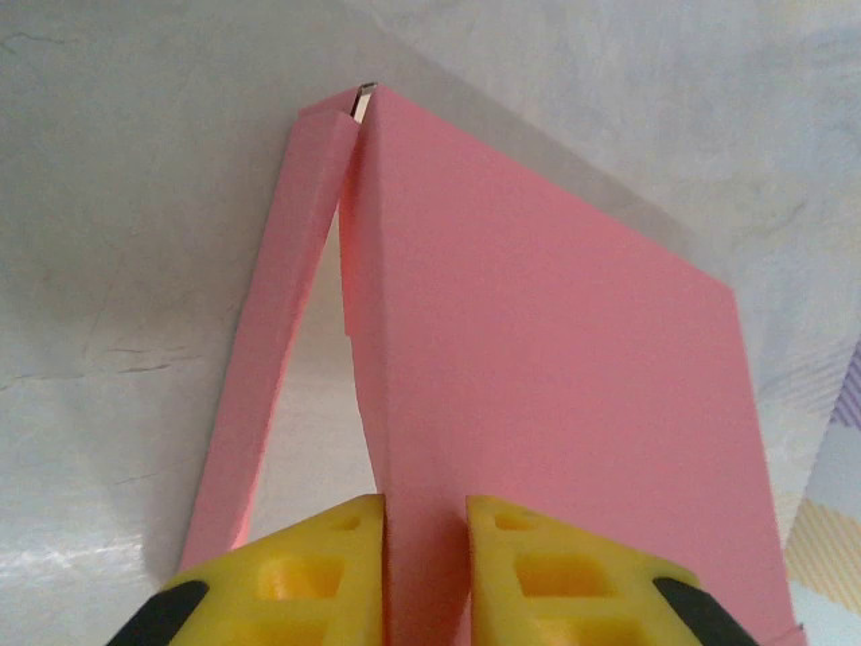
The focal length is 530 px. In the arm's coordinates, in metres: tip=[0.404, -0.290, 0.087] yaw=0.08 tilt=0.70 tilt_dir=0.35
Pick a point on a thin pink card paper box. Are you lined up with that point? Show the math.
Thin pink card paper box: at (552, 364)
Where the gripper would land, going straight down: (427, 524)
Gap right in the image ≈ 0.046 m
Gap up in the image ≈ 0.015 m
Image right, in the arm's axes = (cos(yaw), sin(yaw)) = (cos(0.08), sin(0.08)) = (0.997, 0.080)
Image up, in the arm's axes = (-sin(yaw), cos(yaw)) = (-0.080, 0.997)
Move = gap right * image right + gap up * image up = 0.046 * (0.997, 0.080) + 0.015 * (-0.080, 0.997) = (0.045, 0.019) m
New position = tip + move = (0.404, -0.290) + (0.045, 0.019) = (0.449, -0.271) m
Length of the move = sqrt(0.045^2 + 0.019^2) = 0.049 m
Lined up (within 0.02 m)? 0.049 >= 0.02, so no
